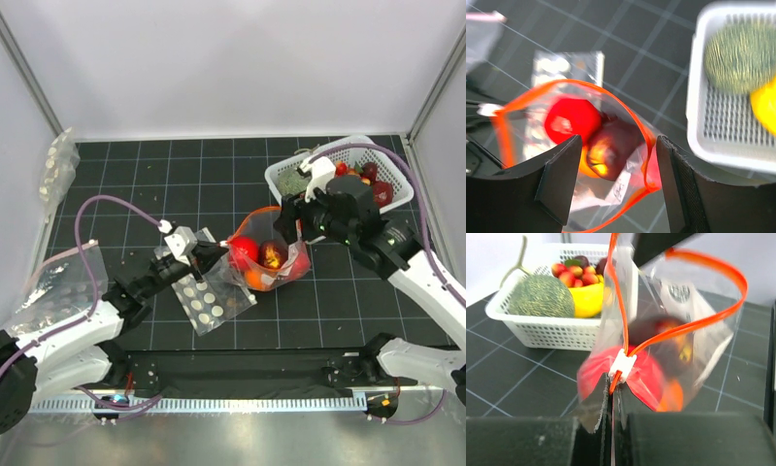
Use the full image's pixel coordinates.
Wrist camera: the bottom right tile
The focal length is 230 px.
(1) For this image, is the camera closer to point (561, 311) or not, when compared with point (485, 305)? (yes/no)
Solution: yes
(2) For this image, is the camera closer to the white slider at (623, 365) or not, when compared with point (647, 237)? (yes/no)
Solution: yes
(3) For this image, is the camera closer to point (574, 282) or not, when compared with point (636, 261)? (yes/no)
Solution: no
